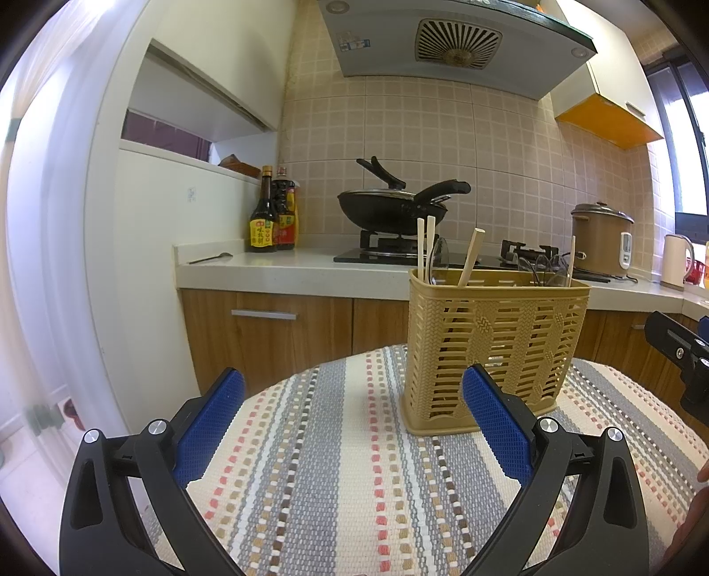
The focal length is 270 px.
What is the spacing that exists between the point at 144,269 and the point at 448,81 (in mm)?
1245

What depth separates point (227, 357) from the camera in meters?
0.557

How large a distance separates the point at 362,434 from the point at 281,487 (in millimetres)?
93

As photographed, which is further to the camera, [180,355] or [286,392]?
[180,355]

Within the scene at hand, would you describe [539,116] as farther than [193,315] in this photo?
Yes

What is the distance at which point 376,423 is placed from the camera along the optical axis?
0.248m

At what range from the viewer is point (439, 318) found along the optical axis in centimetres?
19.7

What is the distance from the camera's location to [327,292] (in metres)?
0.479

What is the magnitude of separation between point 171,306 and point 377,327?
1.466 ft

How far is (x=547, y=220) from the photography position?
921 mm

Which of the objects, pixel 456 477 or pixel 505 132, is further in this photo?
pixel 505 132

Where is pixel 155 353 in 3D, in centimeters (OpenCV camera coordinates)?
(-41.4, 12.4, 44.7)

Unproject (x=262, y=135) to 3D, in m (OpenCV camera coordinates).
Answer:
(-0.385, -0.658, 0.955)

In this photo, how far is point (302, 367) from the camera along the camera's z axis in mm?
535

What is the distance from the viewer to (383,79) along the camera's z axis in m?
0.876

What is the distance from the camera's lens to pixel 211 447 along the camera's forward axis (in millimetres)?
72

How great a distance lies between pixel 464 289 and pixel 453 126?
1023 millimetres

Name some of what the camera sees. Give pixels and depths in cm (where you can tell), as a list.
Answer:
- black wok [390, 205]: 62.5 cm
- kitchen counter [288, 270]: 47.9 cm
- lone spoon [210, 258]
- tan plastic utensil basket [492, 349]: 20.2 cm
- striped woven cloth [336, 478]: 18.0 cm
